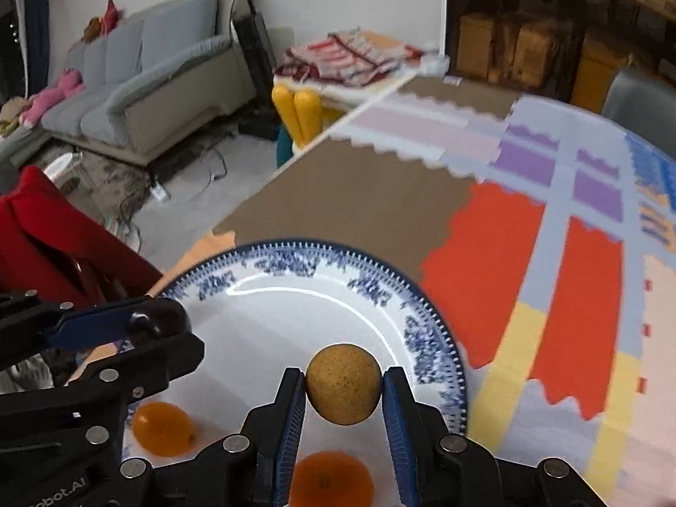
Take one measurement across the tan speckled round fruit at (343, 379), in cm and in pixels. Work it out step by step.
True span ≈ 2.9 cm
Endpoints: (343, 343), (343, 426)
Span in pixels = 426 − 343 = 83 px
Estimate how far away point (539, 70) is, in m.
0.87
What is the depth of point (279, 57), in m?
1.59
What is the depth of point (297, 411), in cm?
9.9
